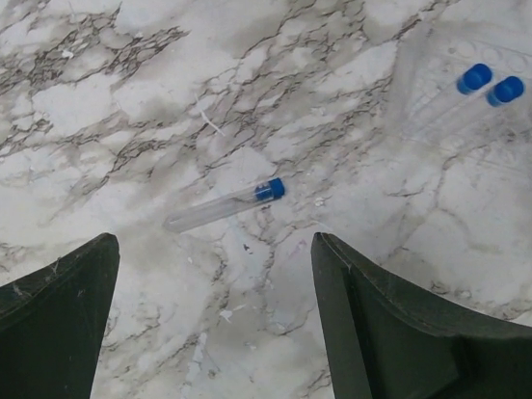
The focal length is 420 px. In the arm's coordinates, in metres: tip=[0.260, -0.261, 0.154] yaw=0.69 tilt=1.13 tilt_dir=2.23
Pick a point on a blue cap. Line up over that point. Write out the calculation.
Blue cap: at (475, 78)
Where the gripper would land: (213, 270)
Gap right in the picture ~ 0.142 m
Gap up in the picture ~ 0.095 m
Picture right, in the arm's axes = (cos(yaw), sin(yaw)) = (cos(0.69), sin(0.69)) = (0.771, 0.637)
Picture up, in the arm's axes = (-sin(yaw), cos(yaw)) = (-0.637, 0.771)
Move = gap right * picture right + gap up * picture up = 0.142 * (0.771, 0.637) + 0.095 * (-0.637, 0.771) = (0.049, 0.164) m
Goal = tip + move = (0.260, -0.261) + (0.049, 0.164) = (0.309, -0.097) m
Distance to move = sqrt(0.049**2 + 0.164**2) = 0.171 m
Lined up to begin with (within 0.02 m)? 0.171 >= 0.02, so no
